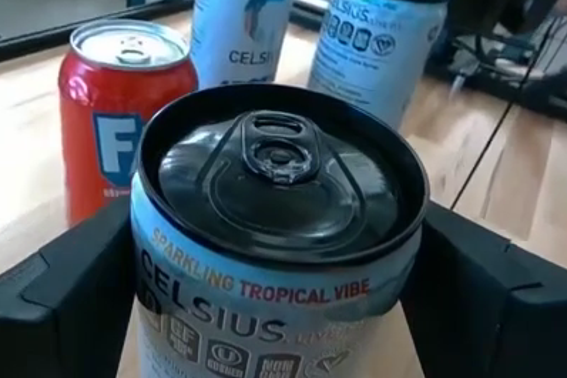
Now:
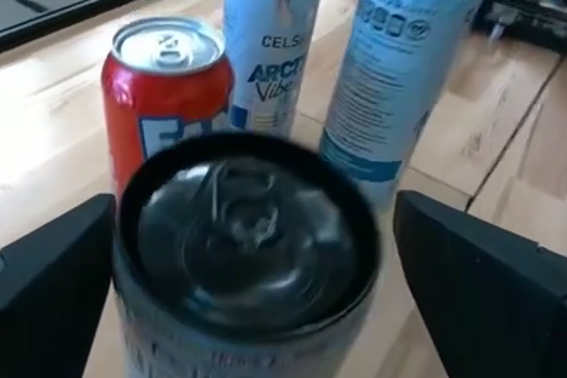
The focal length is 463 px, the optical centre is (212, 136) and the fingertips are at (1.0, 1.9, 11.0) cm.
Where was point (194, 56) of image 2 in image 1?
[157, 56]
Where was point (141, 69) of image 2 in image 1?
[101, 63]
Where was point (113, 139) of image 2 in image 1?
[66, 140]
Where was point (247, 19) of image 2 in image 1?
[215, 33]
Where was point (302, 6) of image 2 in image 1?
[270, 23]
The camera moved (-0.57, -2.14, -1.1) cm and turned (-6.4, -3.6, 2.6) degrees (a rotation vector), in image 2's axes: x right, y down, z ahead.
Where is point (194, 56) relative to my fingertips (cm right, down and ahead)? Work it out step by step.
Same point in image 1: (157, 56)
Lens distortion: small
Without the rotation = (157, 56) rotated by (6.4, 3.6, -2.6) degrees = (180, 4)
Shift in y = 4 - 56 = -52 px
Pixels from centre = 4 - 136 = -132 px
Depth = (focal length * move down - pixels from centre * move ahead) / shift = (463 * (-2.14) - (-132) * (-1.1)) / (-52) = (-990.82 - 145.2) / (-52) = -1136.02 / (-52) = 21.8 cm
Right of the camera = (x - centre x) * depth / focal length = (194 - 212) * 21.8 / 463 = -0.8 cm
Down from the camera = (y - centre y) * depth / focal length = (56 - 136) * 21.8 / 463 = -3.8 cm
Offset = (right, down, depth) - fingertips = (-0.8, -3.8, 21.8) - (1.0, 1.9, 11.0) = (-1.8, -5.7, 10.8) cm
Would closing now pinch that exact spot? no
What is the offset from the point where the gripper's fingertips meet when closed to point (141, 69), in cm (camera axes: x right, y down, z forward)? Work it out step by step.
Same point in image 1: (101, 63)
Lens distortion: small
Without the rotation = (101, 63) rotated by (6.4, 3.6, -2.6) degrees = (125, 15)
Shift in y = 15 - 69 = -54 px
Pixels from centre = 15 - 136 = -121 px
Depth = (focal length * move down - pixels from centre * move ahead) / shift = (463 * (-2.14) - (-121) * (-1.1)) / (-54) = (-990.82 - 133.1) / (-54) = -1123.92 / (-54) = 20.8 cm
Right of the camera = (x - centre x) * depth / focal length = (141 - 212) * 20.8 / 463 = -3.2 cm
Down from the camera = (y - centre y) * depth / focal length = (69 - 136) * 20.8 / 463 = -3.0 cm
Offset = (right, down, depth) - fingertips = (-3.2, -3.0, 20.8) - (1.0, 1.9, 11.0) = (-4.2, -4.9, 9.8) cm
Would closing now pinch that exact spot? no
